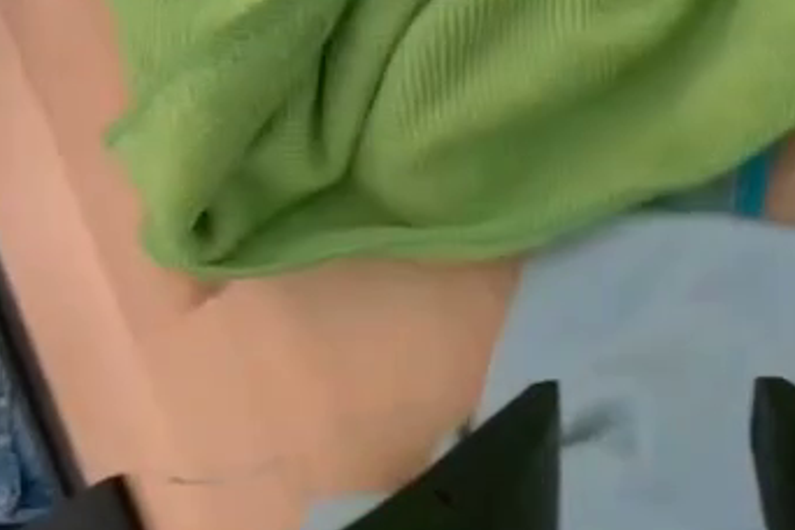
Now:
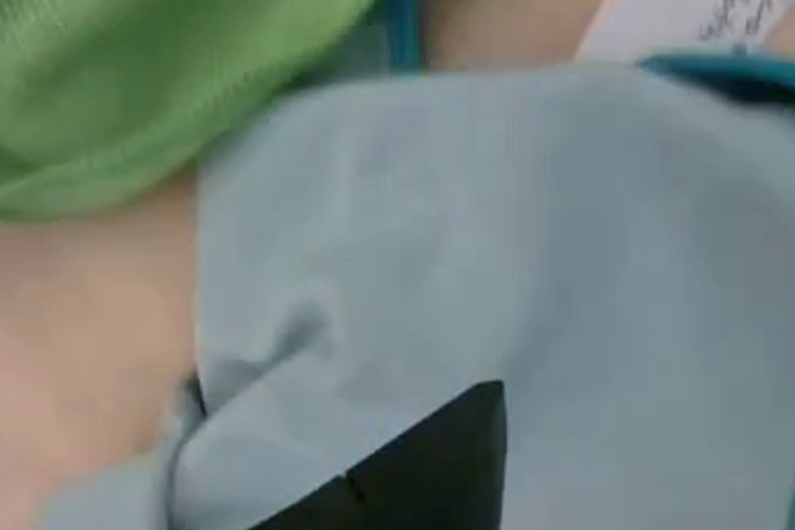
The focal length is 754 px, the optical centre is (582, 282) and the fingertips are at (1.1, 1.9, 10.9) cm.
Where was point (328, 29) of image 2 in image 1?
[707, 166]
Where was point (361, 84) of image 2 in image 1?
[722, 221]
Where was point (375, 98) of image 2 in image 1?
[730, 235]
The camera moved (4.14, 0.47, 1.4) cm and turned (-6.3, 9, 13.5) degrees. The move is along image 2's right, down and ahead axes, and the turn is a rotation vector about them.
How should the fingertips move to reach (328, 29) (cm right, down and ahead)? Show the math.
Same point in image 1: (707, 166)
Lens distortion: small
Without the rotation = (707, 166) rotated by (6.3, -9, -13.5) degrees = (549, 69)
Parallax in x = 549 - 328 = 221 px
Pixels from centre = 549 - 582 = -33 px
Depth = (focal length * move right - pixels from centre * move ahead) / parallax = (754 * 4.14 - (-33) * 1.4) / 221 = (3121.56 - (-46.2)) / 221 = 3167.76 / 221 = 14.3 cm
Right of the camera = (x - centre x) * depth / focal length = (328 - 582) * 14.3 / 754 = -4.8 cm
Down from the camera = (y - centre y) * depth / focal length = (29 - 282) * 14.3 / 754 = -4.8 cm
Offset = (right, down, depth) - fingertips = (-4.8, -4.8, 14.3) - (1.1, 1.9, 10.9) = (-5.9, -6.7, 3.4) cm
Between the fingers? no
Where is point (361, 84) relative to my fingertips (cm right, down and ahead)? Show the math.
Same point in image 1: (722, 221)
Lens distortion: small
Without the rotation = (722, 221) rotated by (6.3, -9, -13.5) degrees = (576, 121)
Parallax in x = 576 - 361 = 215 px
Pixels from centre = 576 - 582 = -6 px
Depth = (focal length * move right - pixels from centre * move ahead) / parallax = (754 * 4.14 - (-6) * 1.4) / 215 = (3121.56 - (-8.4)) / 215 = 3129.96 / 215 = 14.6 cm
Right of the camera = (x - centre x) * depth / focal length = (361 - 582) * 14.6 / 754 = -4.3 cm
Down from the camera = (y - centre y) * depth / focal length = (84 - 282) * 14.6 / 754 = -3.8 cm
Offset = (right, down, depth) - fingertips = (-4.3, -3.8, 14.6) - (1.1, 1.9, 10.9) = (-5.4, -5.7, 3.7) cm
Between the fingers? no
